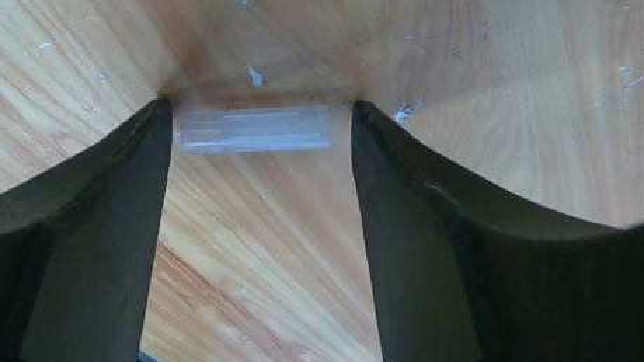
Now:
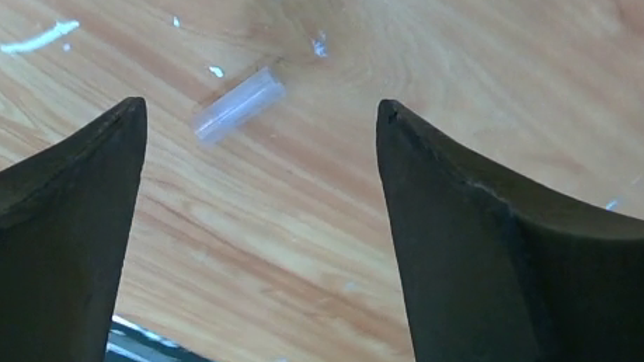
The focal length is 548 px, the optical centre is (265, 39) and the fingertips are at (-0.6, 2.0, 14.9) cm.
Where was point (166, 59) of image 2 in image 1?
[193, 29]
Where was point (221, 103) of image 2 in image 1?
[239, 120]
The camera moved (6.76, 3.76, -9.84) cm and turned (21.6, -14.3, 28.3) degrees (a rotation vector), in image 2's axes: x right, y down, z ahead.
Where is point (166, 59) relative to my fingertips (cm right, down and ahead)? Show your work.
In image 1: (193, 29)
Lens distortion: small
Corrected for the turn = (193, 29) rotated by (-21.6, 14.3, -28.3) degrees = (384, 241)
Disparity in x = 384 - 166 = 218 px
Pixels from centre = 384 - 265 = 119 px
Depth = (focal length × move right - pixels from centre × move ahead) / disparity = (548 × 6.76 - 119 × (-9.84)) / 218 = (3704.48 - (-1170.96)) / 218 = 4875.44 / 218 = 22.4 cm
Right of the camera = (x - centre x) × depth / focal length = (166 - 265) × 22.4 / 548 = -4.0 cm
Down from the camera = (y - centre y) × depth / focal length = (59 - 39) × 22.4 / 548 = 0.8 cm
From the fingertips = (right, down, depth) - fingertips = (-4.0, 0.8, 22.4) - (-0.6, 2.0, 14.9) = (-3.4, -1.2, 7.5) cm
Between the fingers? no
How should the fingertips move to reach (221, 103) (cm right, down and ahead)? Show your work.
In image 1: (239, 120)
Lens distortion: small
Corrected for the turn = (239, 120) rotated by (-21.6, 14.3, -28.3) degrees = (486, 320)
Disparity in x = 486 - 221 = 265 px
Pixels from centre = 486 - 265 = 221 px
Depth = (focal length × move right - pixels from centre × move ahead) / disparity = (548 × 6.76 - 221 × (-9.84)) / 265 = (3704.48 - (-2174.64)) / 265 = 5879.12 / 265 = 22.2 cm
Right of the camera = (x - centre x) × depth / focal length = (221 - 265) × 22.2 / 548 = -1.8 cm
Down from the camera = (y - centre y) × depth / focal length = (103 - 39) × 22.2 / 548 = 2.6 cm
From the fingertips = (right, down, depth) - fingertips = (-1.8, 2.6, 22.2) - (-0.6, 2.0, 14.9) = (-1.2, 0.6, 7.3) cm
Between the fingers? no
